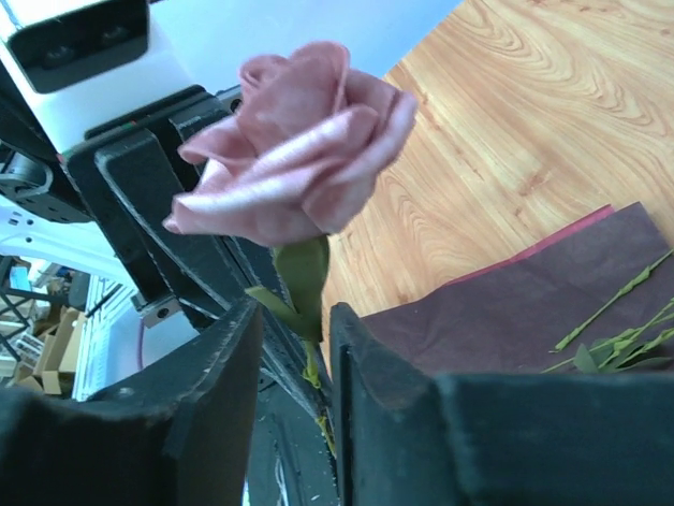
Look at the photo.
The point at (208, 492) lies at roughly 8 centimeters from the camera.
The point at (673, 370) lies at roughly 31 centimeters from the camera.
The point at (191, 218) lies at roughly 9 centimeters from the camera.
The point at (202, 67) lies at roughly 66 centimeters from the camera.
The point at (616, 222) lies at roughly 37 centimeters from the camera.
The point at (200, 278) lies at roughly 17 centimeters from the camera.
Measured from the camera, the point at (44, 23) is 13 centimeters away.
